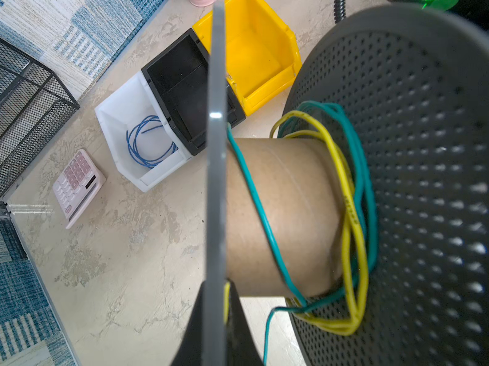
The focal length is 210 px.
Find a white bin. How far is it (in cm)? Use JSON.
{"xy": [130, 104], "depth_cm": 43.1}
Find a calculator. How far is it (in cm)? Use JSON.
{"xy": [81, 179], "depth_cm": 46.8}
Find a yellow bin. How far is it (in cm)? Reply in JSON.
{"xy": [263, 59], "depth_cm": 41.8}
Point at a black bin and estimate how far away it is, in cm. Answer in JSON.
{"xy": [175, 73], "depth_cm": 44.1}
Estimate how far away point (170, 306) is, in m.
0.390
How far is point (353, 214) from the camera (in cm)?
8.1
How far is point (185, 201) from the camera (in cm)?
41.4
